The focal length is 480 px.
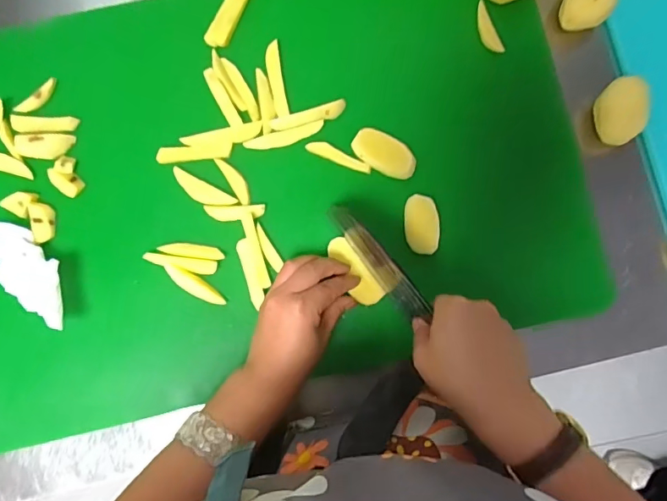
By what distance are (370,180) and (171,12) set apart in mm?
293

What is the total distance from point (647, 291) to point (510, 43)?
28.4cm

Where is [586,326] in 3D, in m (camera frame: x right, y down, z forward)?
(0.248, 0.074, 0.474)

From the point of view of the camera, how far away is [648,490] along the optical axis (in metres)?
1.110

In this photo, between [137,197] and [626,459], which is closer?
[137,197]

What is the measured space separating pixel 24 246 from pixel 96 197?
0.252 feet

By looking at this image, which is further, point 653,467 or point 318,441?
point 653,467

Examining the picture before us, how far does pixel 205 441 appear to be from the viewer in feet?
1.189

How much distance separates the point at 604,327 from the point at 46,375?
0.549 m

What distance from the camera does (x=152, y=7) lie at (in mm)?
524

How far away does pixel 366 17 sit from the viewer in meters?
0.499

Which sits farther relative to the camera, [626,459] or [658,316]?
[626,459]

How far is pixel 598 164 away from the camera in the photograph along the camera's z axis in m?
0.500

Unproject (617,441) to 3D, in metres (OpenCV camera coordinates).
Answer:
(0.772, 0.519, 1.311)

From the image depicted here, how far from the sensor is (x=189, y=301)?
462 mm

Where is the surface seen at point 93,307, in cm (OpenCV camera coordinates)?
(-23.1, 5.5, 46.5)

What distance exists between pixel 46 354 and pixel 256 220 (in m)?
0.237

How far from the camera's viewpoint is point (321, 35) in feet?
1.624

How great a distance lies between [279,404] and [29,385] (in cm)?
26.1

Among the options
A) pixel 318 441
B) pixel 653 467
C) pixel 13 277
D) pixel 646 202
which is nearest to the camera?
pixel 318 441

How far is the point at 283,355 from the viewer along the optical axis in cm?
39.5

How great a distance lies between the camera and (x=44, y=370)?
1.522 ft

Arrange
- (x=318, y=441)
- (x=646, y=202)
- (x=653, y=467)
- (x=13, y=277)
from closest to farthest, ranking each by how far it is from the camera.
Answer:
(x=318, y=441) → (x=13, y=277) → (x=646, y=202) → (x=653, y=467)
